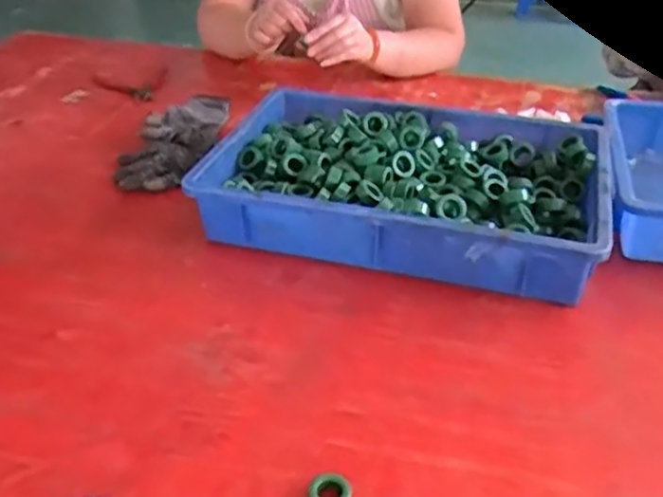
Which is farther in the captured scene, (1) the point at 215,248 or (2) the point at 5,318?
(1) the point at 215,248

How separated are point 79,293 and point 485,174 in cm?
45.5

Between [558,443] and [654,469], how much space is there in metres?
0.070

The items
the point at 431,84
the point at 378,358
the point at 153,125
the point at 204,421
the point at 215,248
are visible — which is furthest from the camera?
the point at 431,84

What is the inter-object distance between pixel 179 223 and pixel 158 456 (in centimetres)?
35.1

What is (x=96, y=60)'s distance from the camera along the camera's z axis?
4.283ft

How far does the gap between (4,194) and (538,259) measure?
657 mm

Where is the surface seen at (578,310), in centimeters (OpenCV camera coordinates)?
(24.3, 6.1, 70.1)

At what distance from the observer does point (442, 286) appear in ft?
2.420

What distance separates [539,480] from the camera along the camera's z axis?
531 millimetres

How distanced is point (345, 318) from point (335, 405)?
0.406 feet

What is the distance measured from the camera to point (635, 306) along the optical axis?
0.711 meters

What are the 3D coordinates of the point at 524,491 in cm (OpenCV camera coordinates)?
(14.3, 18.0, 52.5)

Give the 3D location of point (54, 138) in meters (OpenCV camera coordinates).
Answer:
(-0.407, -0.162, 1.043)

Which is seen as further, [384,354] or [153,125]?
[153,125]

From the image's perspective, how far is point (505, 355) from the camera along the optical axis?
25.54 inches

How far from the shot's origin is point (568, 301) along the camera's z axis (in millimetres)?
698

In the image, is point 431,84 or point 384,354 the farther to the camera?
point 431,84

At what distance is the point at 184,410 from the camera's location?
58.9 cm

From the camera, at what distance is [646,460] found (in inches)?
21.12

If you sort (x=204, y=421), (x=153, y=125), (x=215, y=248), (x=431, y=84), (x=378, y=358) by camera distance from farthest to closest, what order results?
(x=431, y=84) → (x=153, y=125) → (x=215, y=248) → (x=378, y=358) → (x=204, y=421)

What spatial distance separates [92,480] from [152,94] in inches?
30.23

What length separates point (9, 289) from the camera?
71.2 cm
